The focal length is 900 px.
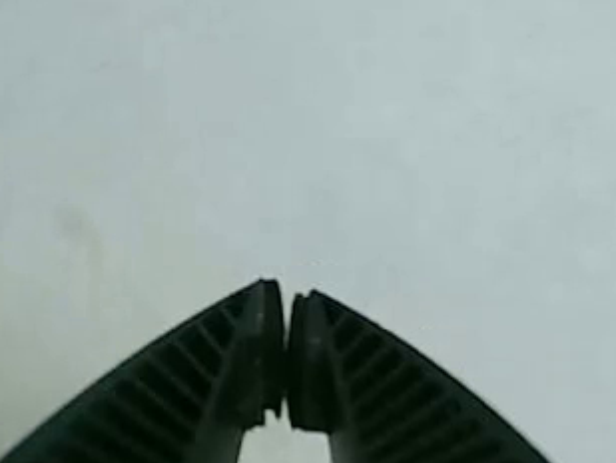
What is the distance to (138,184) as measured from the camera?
298 millimetres

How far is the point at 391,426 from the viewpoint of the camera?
0.106 m

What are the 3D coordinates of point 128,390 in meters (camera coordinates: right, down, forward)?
(-0.022, 0.019, 0.112)

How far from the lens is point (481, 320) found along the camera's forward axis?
26.9 cm

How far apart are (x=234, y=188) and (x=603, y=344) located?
0.124 metres

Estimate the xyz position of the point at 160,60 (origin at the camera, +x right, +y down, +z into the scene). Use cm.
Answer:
(-5.2, -6.0, 31.6)

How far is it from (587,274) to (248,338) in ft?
0.567

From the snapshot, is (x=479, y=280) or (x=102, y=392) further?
(x=479, y=280)

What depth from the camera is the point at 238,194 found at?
0.961 feet

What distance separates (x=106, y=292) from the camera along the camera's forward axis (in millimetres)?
285

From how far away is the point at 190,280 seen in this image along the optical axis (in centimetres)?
28.3

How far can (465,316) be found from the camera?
0.885ft

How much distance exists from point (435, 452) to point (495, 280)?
178mm

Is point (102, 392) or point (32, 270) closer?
point (102, 392)

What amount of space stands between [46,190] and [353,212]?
0.335 feet

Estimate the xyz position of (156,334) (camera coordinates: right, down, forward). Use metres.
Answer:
(-0.046, 0.031, 0.278)

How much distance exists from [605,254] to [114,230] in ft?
0.508

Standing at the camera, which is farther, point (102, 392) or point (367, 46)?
point (367, 46)

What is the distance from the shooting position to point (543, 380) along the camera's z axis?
0.260 m

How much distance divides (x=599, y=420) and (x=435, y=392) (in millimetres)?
162

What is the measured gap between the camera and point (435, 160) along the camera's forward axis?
29.0 cm
